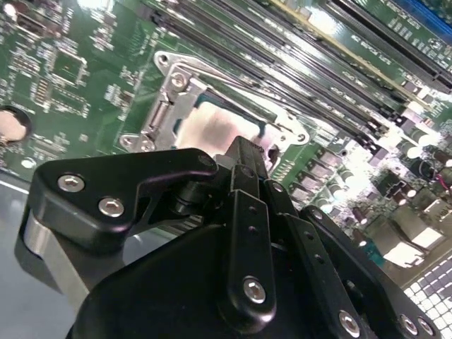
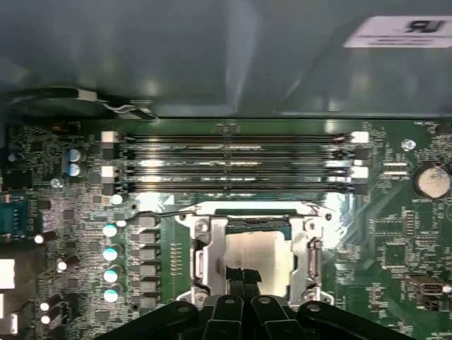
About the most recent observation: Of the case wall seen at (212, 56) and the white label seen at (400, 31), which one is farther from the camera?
the case wall

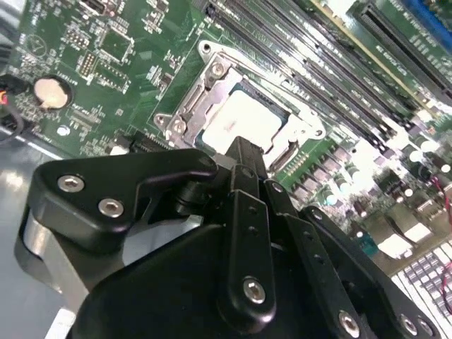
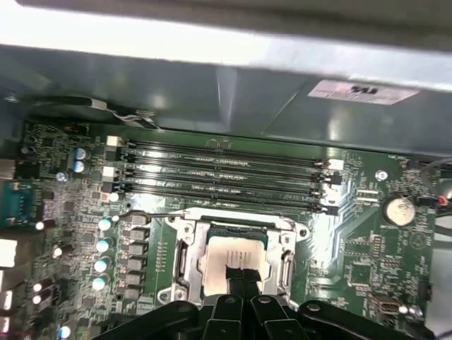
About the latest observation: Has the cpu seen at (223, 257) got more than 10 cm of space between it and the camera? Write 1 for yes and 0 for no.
1

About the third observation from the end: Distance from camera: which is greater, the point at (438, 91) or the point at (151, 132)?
the point at (151, 132)

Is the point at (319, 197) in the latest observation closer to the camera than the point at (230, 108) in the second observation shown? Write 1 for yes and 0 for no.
0

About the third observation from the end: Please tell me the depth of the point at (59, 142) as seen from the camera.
~18 cm

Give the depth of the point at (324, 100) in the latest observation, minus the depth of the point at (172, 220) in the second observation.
-8 cm

